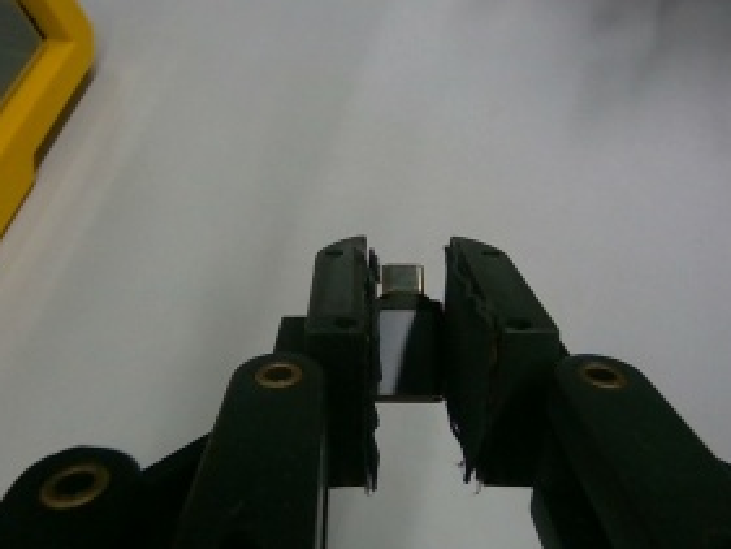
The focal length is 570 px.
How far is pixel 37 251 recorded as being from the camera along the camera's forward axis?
233mm

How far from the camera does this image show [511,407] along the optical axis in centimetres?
7.6

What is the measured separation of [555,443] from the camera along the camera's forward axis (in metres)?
0.07

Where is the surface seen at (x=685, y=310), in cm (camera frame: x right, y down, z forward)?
(11.3, 1.3, 20.1)

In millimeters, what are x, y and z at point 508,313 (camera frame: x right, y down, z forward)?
(20, 5, 78)

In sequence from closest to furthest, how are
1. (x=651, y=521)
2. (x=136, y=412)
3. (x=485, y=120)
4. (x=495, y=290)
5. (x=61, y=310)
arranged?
(x=651, y=521) → (x=495, y=290) → (x=136, y=412) → (x=61, y=310) → (x=485, y=120)

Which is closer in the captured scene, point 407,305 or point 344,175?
point 407,305

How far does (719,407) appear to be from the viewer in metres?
0.19

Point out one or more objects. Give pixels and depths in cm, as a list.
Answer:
- small adapter (401,334): 9.4 cm

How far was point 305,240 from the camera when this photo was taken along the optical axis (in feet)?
0.74

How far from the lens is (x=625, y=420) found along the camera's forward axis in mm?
64

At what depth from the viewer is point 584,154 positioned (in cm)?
23.3

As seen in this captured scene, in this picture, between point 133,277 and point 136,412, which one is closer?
point 136,412

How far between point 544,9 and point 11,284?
0.27 metres

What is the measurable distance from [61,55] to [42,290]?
0.11 metres

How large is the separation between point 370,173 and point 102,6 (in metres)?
0.19

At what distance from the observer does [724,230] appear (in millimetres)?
214

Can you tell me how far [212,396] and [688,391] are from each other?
0.532ft
